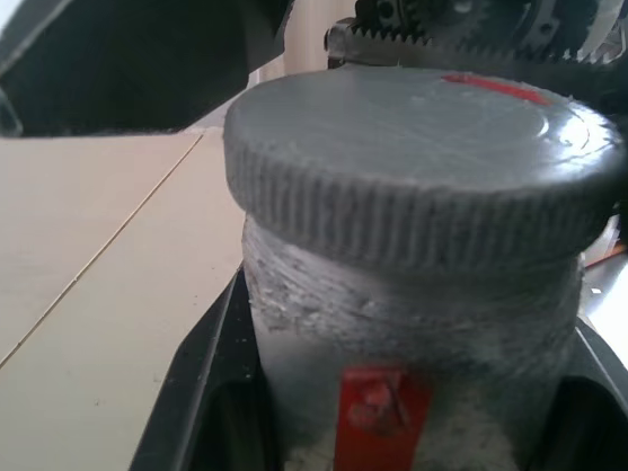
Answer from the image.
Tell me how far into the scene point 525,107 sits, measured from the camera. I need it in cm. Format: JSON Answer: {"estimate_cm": 6.2}
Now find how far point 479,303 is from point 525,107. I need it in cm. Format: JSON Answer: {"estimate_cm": 3.0}
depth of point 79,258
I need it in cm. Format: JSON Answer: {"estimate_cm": 37.6}
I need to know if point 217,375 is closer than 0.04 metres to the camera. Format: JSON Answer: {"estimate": false}
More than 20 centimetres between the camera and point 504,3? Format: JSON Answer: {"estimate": false}
